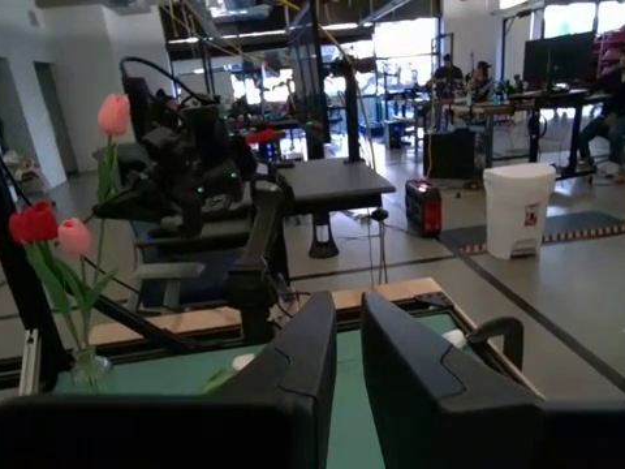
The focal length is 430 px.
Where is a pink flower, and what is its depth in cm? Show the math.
Location: (73, 232)
Endpoints: (74, 219), (74, 254)
Size in pixels = 254 − 219 = 35 px
Physical size ≈ 4.2 cm
Depth = focal length × physical size / size in pixels = 430 × 4.2 / 35 = 51.6 cm
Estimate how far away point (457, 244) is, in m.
3.33
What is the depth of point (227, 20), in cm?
504.7
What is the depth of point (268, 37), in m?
5.10
